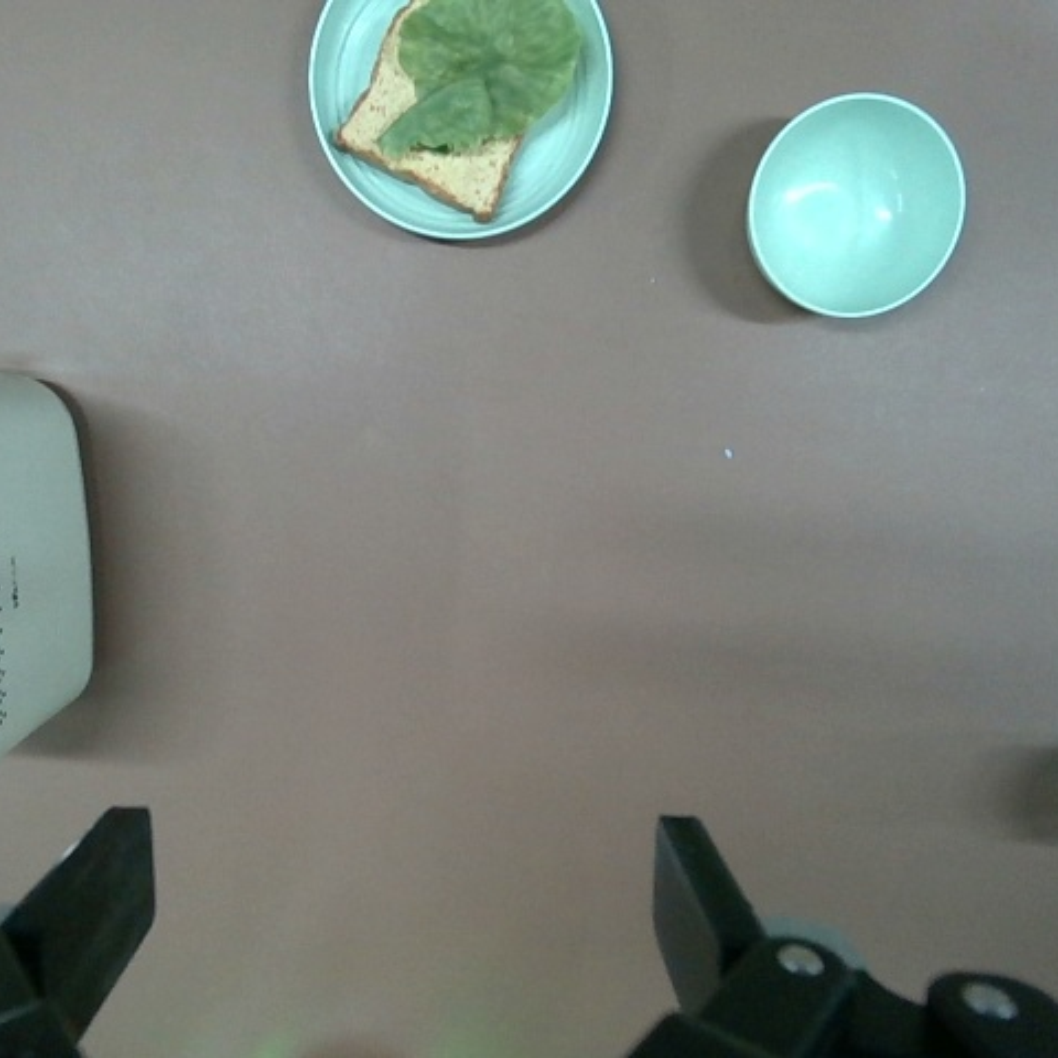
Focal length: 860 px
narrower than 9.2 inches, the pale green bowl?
yep
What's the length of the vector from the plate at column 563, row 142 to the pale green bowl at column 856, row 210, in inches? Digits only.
8.0
